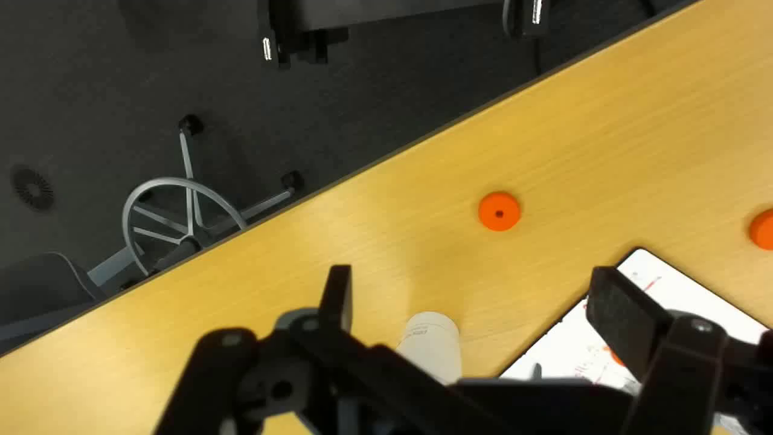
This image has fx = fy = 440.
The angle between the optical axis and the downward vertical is 29 deg.
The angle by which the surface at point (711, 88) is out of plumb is 90 deg.
